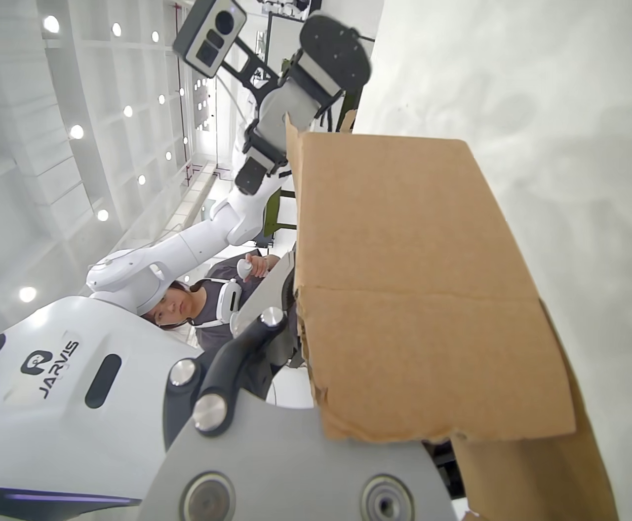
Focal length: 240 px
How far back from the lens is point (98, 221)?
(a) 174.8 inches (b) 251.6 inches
a
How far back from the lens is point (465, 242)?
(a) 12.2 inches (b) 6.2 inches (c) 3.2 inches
c
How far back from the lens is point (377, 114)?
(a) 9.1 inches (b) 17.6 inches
b
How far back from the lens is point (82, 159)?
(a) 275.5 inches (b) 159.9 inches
b
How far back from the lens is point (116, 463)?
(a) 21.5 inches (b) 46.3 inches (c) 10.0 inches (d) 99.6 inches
c
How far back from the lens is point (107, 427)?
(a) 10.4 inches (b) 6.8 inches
a
